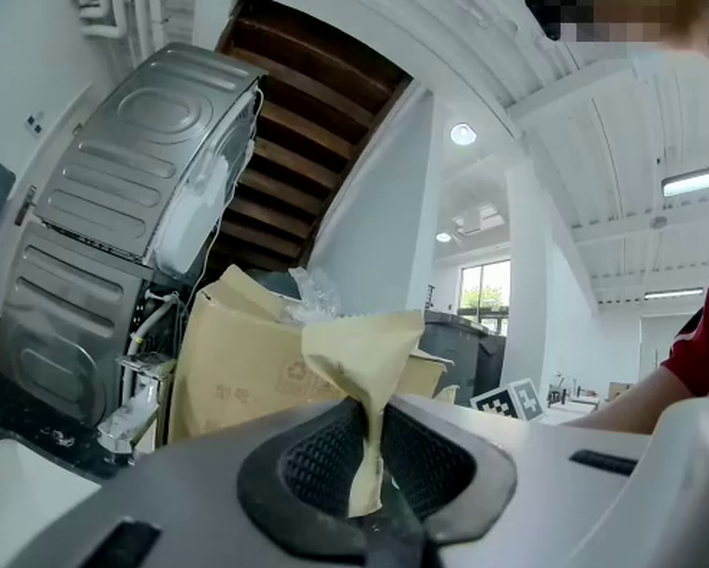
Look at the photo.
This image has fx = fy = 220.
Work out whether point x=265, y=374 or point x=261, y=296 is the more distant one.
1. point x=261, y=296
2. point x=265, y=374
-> 1
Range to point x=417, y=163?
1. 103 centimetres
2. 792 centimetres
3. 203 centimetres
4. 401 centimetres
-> 1
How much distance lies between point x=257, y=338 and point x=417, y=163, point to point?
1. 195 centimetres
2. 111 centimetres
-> 2
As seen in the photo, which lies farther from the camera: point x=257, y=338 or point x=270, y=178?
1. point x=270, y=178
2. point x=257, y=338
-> 1
